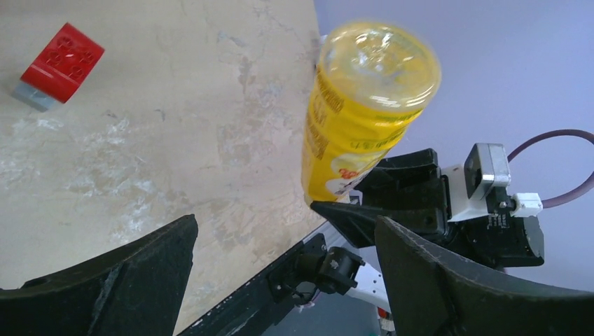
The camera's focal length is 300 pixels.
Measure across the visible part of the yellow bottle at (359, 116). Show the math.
Actual size ≈ 5.9 cm
Opposite edges: (308, 105), (406, 128)
Apparent size = √((406 − 308)² + (128 − 105)²) = 101 px
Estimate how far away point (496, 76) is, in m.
0.610
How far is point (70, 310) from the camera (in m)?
0.064
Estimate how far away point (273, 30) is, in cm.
64.5
